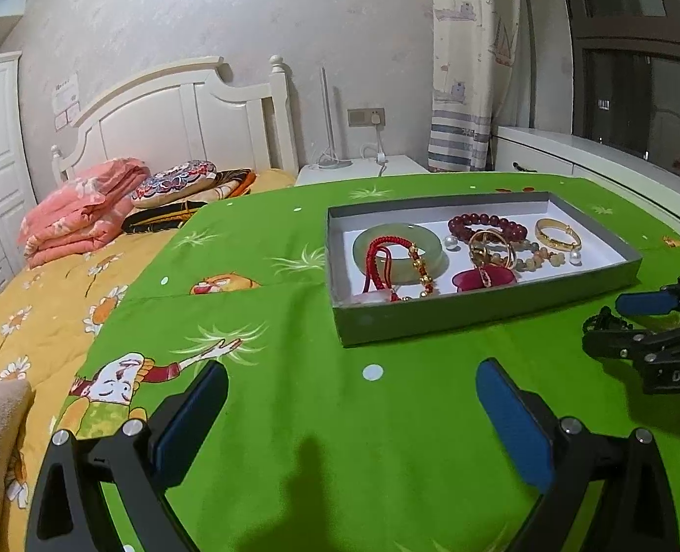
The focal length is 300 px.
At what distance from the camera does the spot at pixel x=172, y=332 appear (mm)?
222 mm
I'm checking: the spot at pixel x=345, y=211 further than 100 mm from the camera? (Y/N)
Y
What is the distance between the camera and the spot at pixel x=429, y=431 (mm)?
136 mm
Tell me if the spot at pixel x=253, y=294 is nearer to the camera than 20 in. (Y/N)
Y
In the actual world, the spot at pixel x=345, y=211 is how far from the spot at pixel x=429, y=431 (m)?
0.239 m
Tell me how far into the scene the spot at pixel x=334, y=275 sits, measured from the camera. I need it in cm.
23.8 cm
